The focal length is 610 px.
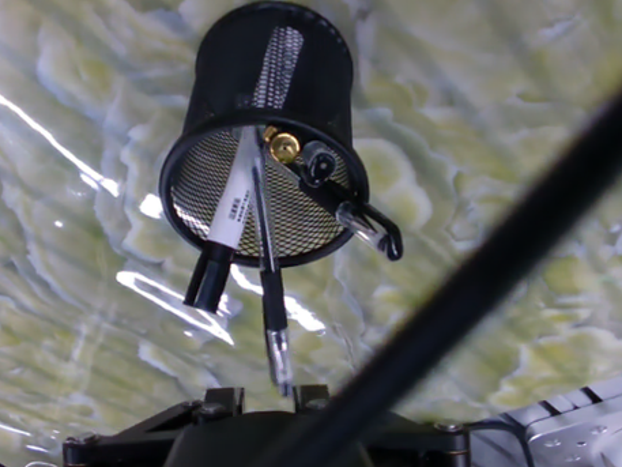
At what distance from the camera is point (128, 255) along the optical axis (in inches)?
17.17

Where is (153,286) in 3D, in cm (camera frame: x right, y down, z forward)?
(-12.1, 4.1, 46.3)

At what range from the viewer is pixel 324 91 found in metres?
0.273

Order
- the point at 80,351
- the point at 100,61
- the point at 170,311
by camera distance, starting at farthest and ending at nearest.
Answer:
the point at 80,351, the point at 170,311, the point at 100,61

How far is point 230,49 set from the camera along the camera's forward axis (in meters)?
0.282

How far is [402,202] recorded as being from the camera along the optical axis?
0.398m

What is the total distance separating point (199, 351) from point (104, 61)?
0.286 metres

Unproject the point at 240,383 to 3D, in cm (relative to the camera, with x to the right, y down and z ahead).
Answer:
(-6.6, 14.0, 56.9)

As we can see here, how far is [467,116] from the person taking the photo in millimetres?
350

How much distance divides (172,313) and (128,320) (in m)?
0.040

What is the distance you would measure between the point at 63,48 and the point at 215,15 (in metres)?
0.084

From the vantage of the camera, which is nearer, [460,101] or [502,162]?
[460,101]

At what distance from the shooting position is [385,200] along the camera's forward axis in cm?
39.8

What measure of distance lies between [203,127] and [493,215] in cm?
23.6

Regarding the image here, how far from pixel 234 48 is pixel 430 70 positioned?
0.108m

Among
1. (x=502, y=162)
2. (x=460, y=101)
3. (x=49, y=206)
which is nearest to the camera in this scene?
(x=460, y=101)

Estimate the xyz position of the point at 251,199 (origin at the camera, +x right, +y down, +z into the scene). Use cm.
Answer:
(-2.7, -1.6, 28.0)

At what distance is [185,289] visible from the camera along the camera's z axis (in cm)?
46.6

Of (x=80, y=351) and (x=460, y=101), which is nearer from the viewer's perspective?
(x=460, y=101)

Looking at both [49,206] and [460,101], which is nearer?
[460,101]

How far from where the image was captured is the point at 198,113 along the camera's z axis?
0.840 ft

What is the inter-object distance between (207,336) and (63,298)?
0.120 metres

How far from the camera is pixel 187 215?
0.893ft
